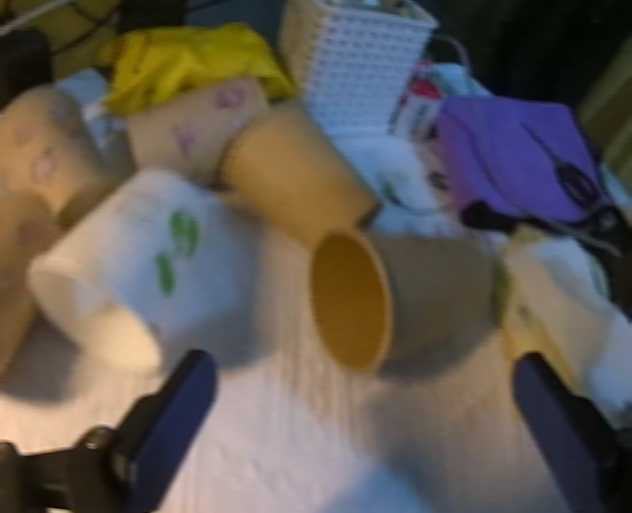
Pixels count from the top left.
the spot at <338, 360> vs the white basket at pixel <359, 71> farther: the white basket at pixel <359, 71>
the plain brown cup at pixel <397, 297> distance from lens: 6 in
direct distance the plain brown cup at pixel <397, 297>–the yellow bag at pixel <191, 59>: 8 in
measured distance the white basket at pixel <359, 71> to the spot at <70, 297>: 10 in
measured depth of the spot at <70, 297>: 6 in
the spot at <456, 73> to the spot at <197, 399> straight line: 21 in
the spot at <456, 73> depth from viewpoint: 19 in
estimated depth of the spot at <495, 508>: 7 in
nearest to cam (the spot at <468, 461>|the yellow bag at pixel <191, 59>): the spot at <468, 461>
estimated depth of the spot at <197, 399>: 4 in
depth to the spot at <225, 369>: 8 in
